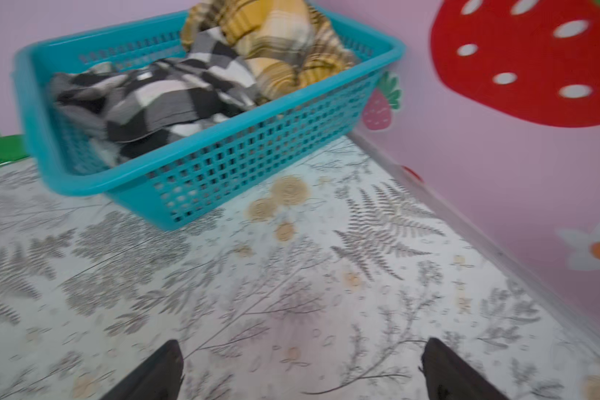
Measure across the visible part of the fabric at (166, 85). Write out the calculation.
Physical size ≈ 18.2 cm
Opposite edges: (76, 123), (240, 56)
Apparent size = sqrt((240 - 76)^2 + (123 - 56)^2) = 177 px
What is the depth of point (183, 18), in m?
0.335
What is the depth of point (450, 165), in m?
0.304
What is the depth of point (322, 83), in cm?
22.9
